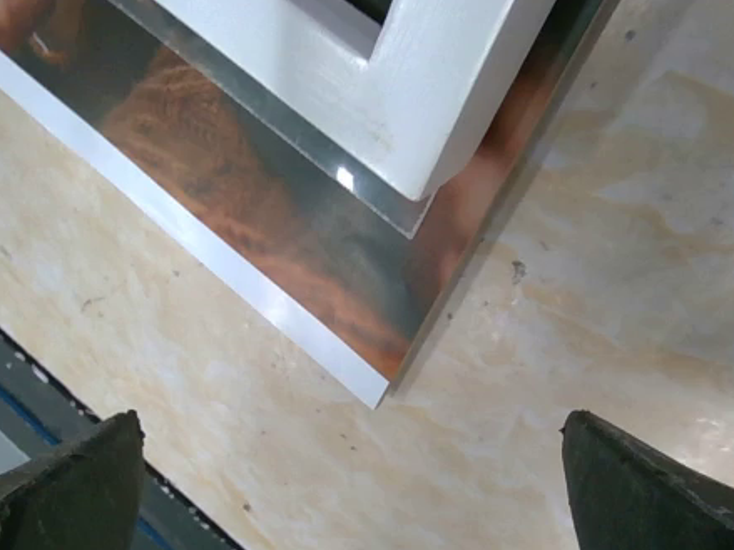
Work out how far the spot at pixel (x=270, y=219) is from the camera's viewpoint.
Answer: Approx. 21.4cm
Which one's nearer, the spot at pixel (x=567, y=137) or the spot at pixel (x=131, y=331)?
Answer: The spot at pixel (x=567, y=137)
Say the depth of the spot at pixel (x=360, y=49).
Answer: Approx. 13.4cm
